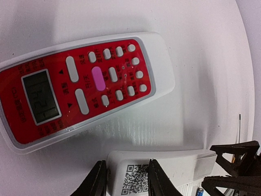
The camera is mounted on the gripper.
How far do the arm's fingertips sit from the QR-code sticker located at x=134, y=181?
13 mm
